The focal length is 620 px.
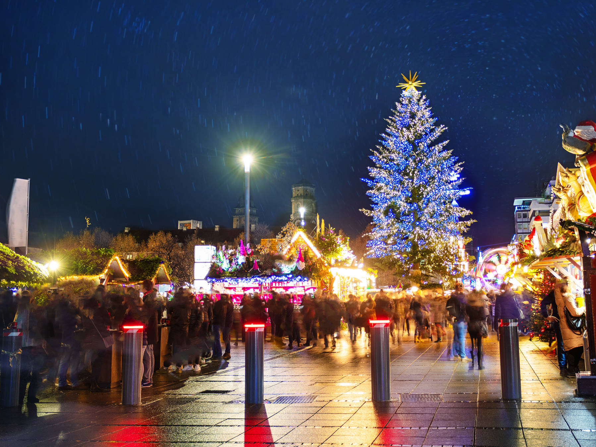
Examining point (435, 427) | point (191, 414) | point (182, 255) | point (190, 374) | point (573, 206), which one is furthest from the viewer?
point (182, 255)

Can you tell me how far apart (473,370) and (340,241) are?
1630 cm

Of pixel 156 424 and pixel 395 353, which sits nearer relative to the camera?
pixel 156 424

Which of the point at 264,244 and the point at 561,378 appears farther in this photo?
the point at 264,244

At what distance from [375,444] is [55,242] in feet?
256

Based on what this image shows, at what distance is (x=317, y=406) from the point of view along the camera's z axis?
25.7 ft

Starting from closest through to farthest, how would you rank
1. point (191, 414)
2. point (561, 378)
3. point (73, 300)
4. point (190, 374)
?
point (191, 414) < point (561, 378) < point (190, 374) < point (73, 300)

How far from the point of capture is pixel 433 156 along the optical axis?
43.0m

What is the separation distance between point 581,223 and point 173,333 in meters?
7.99

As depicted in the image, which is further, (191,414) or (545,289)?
(545,289)

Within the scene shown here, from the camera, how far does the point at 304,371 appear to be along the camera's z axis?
1224 cm

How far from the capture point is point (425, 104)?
43.9m

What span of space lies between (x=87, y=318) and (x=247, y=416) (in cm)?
444

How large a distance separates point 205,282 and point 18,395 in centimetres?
2026

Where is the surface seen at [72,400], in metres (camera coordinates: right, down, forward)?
(-3.29, 2.59, 9.17)

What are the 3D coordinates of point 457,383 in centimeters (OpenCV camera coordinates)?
(256, 257, 986)

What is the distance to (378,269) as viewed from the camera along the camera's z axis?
1776 inches

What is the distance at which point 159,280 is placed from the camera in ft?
85.7

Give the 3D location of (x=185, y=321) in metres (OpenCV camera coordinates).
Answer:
(-2.32, 2.01, 12.86)

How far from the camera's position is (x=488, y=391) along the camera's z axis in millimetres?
8884

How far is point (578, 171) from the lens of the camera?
49.0ft

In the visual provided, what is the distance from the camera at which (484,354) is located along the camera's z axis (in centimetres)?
1555

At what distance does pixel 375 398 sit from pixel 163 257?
70181 millimetres
